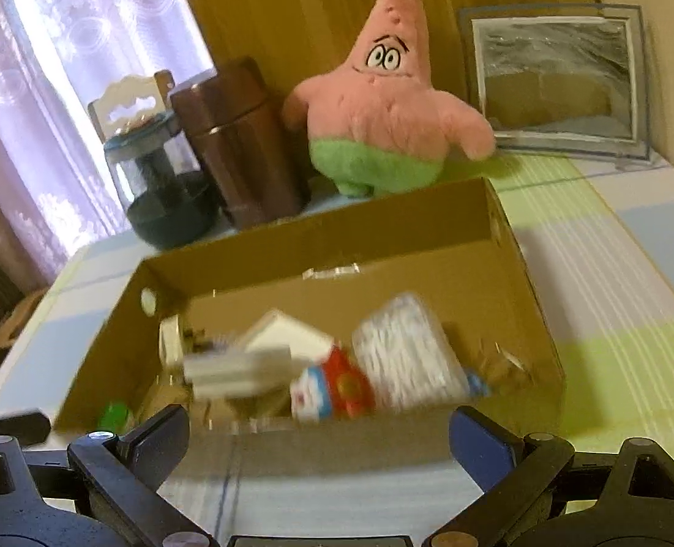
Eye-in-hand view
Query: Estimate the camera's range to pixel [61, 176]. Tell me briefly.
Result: The camera is separated from pixel [61, 176] by 149.6 cm.
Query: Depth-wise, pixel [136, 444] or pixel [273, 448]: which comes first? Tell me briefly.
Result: In the depth comparison of pixel [136, 444] and pixel [273, 448], the closer one is pixel [136, 444].
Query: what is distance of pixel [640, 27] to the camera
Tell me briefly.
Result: The z-distance from the camera to pixel [640, 27] is 35.3 cm.
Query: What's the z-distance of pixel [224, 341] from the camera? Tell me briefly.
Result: From the viewpoint of this photo, pixel [224, 341] is 39.5 cm away.
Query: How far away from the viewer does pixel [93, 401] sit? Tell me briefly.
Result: The depth of pixel [93, 401] is 32.0 cm.
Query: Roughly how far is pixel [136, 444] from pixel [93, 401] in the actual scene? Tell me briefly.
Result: Pixel [136, 444] and pixel [93, 401] sit about 28.4 cm from each other.
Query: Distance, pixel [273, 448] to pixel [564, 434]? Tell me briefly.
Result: The vector from pixel [273, 448] to pixel [564, 434] has a length of 17.1 cm.
